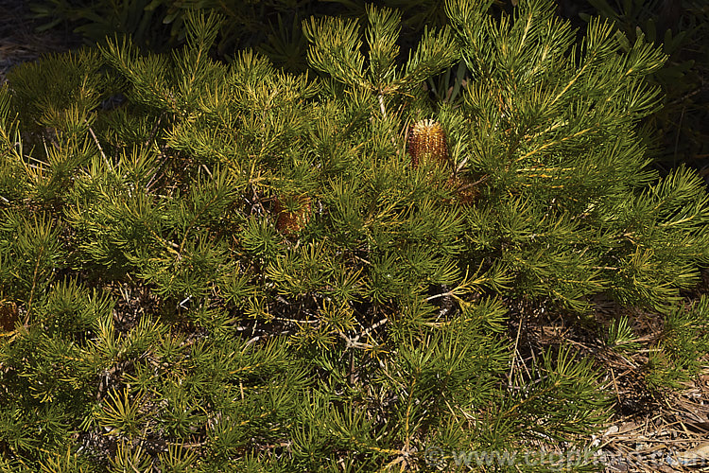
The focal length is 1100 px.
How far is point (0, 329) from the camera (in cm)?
183.9
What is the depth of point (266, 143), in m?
1.906
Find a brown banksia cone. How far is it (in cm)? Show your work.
Pixel: (427, 143)
Endpoints: (423, 120), (431, 161)
Size in the image = sqrt((431 - 423)^2 + (161 - 120)^2) = 42 px
Actual size ≈ 7.5 cm
Distance = focal length * actual size / size in the image = 1100 * 7.5 / 42 = 196.4 cm
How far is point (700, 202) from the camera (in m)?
2.071
